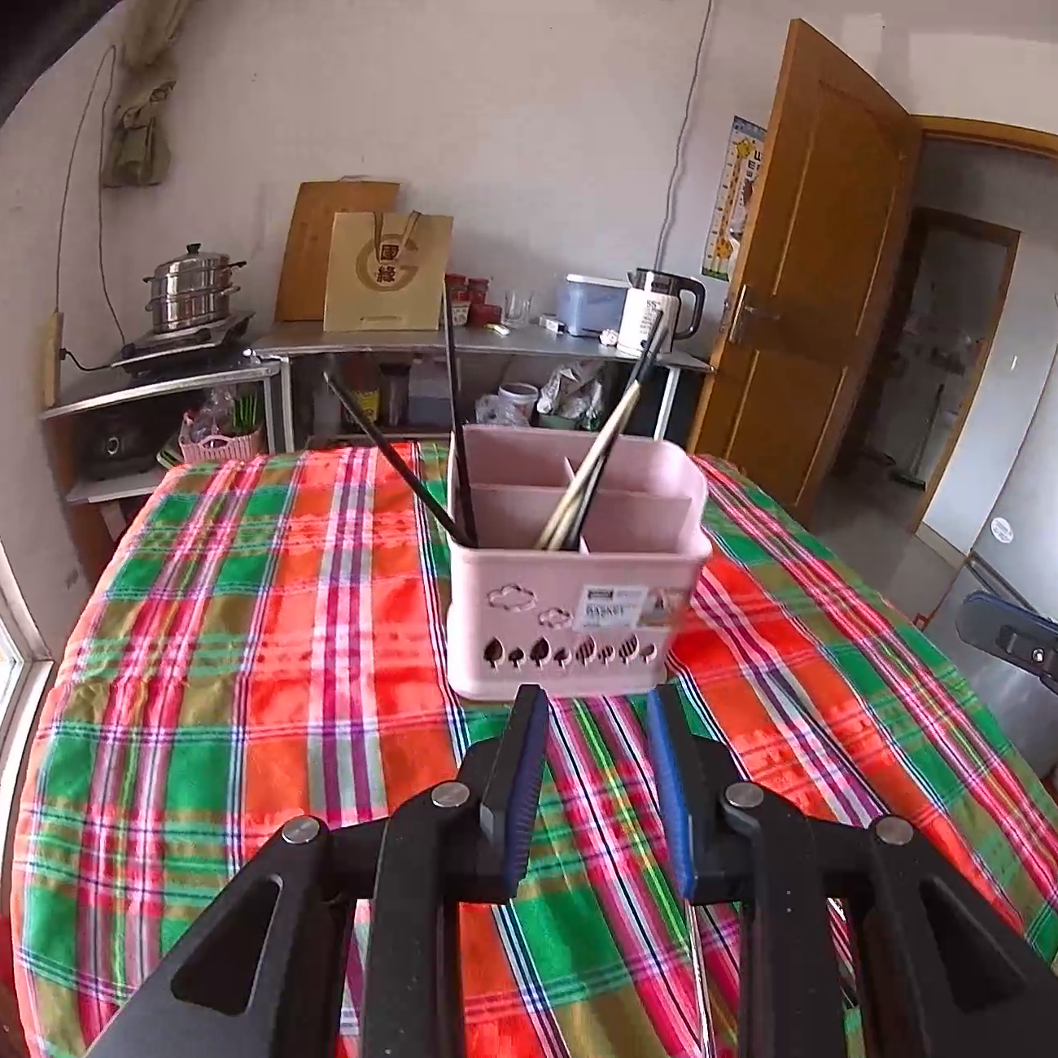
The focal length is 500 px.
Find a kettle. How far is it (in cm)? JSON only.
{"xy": [655, 291], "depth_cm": 113.8}
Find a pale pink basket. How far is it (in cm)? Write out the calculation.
Pixel: (524, 618)
Edge pixels: (451, 560), (698, 576)
Span in pixels = √((698 - 451)² + (576 - 560)²) = 248 px
True span ≈ 13.6 cm
Distance from the camera = focal length · true span / span in pixels = 500 · 13.6 / 248 = 27.4 cm
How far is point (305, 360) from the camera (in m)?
1.048
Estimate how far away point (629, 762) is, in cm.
28.0
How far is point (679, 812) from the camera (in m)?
0.075
